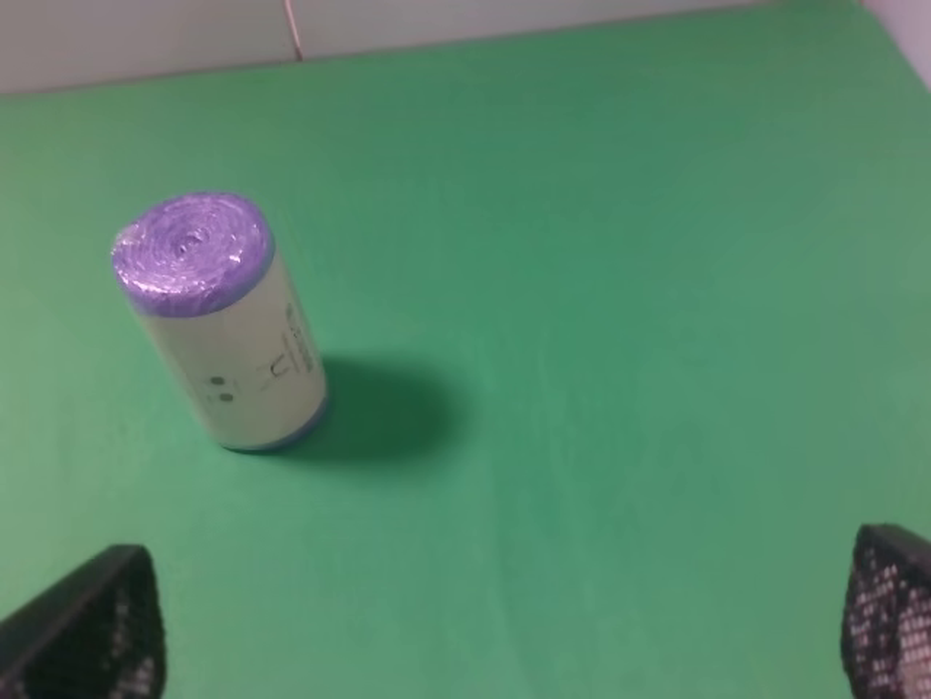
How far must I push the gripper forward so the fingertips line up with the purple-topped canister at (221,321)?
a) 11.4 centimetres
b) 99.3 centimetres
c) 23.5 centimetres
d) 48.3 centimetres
c
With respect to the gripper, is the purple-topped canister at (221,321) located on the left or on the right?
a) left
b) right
a
